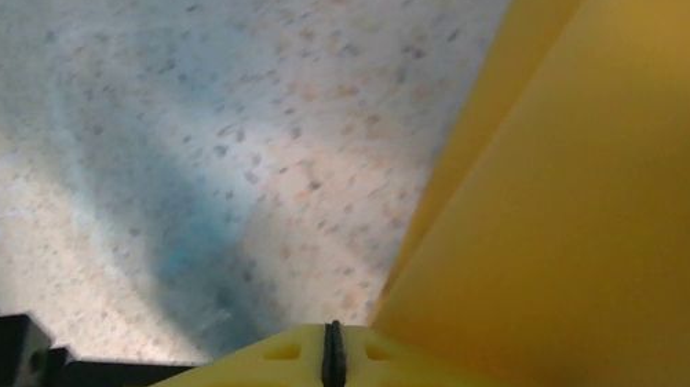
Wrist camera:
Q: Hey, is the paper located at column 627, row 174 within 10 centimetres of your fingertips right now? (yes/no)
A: Yes.
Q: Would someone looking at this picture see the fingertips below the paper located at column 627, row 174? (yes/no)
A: Yes.
